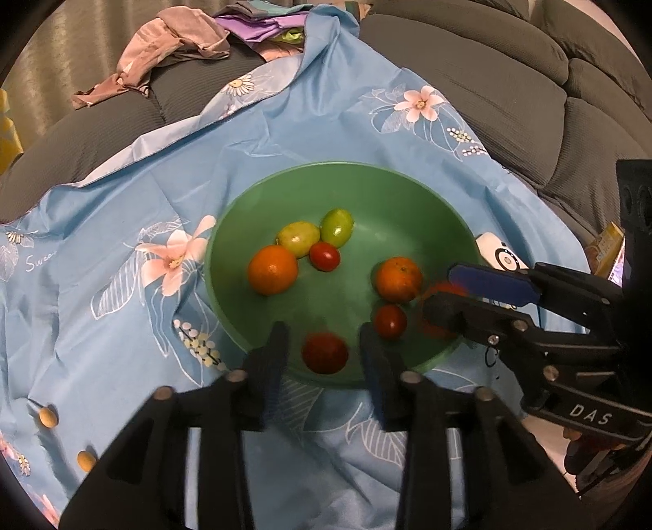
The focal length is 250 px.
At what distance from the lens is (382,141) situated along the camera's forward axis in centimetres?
43.7

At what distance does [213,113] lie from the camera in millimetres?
385

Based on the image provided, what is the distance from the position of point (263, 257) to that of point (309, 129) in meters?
0.362

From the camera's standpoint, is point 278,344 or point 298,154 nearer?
point 278,344

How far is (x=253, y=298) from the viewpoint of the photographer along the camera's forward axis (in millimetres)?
210

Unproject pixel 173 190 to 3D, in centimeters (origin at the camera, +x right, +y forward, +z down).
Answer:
(-23.1, 31.3, -11.5)

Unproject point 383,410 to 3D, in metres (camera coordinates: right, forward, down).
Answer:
(0.017, 0.066, 0.044)

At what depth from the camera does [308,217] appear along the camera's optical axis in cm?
25.8

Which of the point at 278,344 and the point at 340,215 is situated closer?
the point at 278,344

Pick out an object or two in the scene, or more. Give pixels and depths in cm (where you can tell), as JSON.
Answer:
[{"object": "small red tomato", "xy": [325, 355]}, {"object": "green bowl", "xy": [326, 165], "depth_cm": 23.1}, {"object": "grey sofa", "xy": [530, 82]}]

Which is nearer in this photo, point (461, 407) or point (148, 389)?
point (461, 407)

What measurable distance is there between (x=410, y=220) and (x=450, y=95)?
471mm

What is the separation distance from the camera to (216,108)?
1.253 feet

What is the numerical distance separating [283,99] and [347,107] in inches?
5.91

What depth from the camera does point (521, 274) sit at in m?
0.114

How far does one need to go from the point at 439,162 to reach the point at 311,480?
0.479 m

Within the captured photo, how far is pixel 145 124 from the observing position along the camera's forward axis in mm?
340

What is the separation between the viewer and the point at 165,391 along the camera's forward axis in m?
0.062
